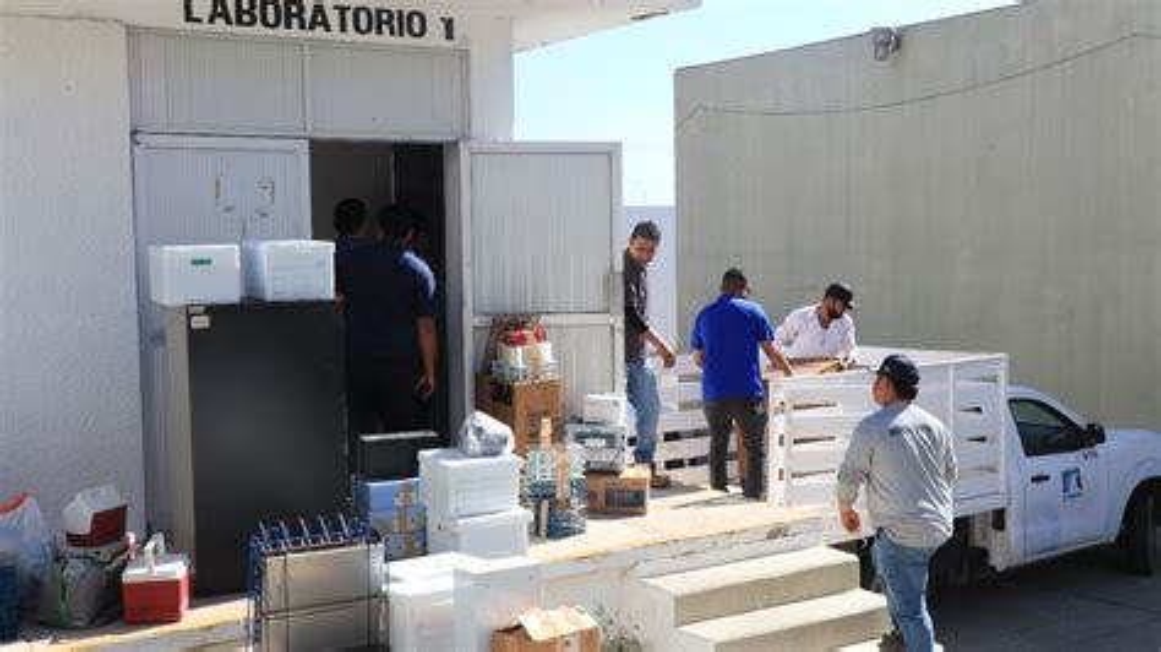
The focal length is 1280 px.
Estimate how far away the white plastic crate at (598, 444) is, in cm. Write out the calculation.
Endpoints: (567, 437), (627, 437)
Actual size ~ 36.0 cm
Size in pixels = 627 - 567 = 60 px
Depth = focal length * actual size / size in pixels = 1280 * 36.0 / 60 = 768.0 cm
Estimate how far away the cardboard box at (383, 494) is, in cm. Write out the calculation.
Endpoints: (355, 496), (419, 493)
Actual size ~ 32.0 cm
Size in pixels = sqrt((419 - 355)**2 + (496 - 493)**2) = 64 px
Depth = focal length * actual size / size in pixels = 1280 * 32.0 / 64 = 640.0 cm
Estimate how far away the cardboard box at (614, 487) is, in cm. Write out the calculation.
Endpoints: (586, 486), (651, 486)
Actual size ~ 37.9 cm
Size in pixels = 651 - 586 = 65 px
Depth = focal length * actual size / size in pixels = 1280 * 37.9 / 65 = 746.3 cm
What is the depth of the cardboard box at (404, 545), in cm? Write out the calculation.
Endpoints: (384, 547), (425, 542)
Actual size ~ 20.8 cm
Size in pixels = sqrt((425 - 384)**2 + (547 - 542)**2) = 41 px
Depth = focal length * actual size / size in pixels = 1280 * 20.8 / 41 = 649.4 cm
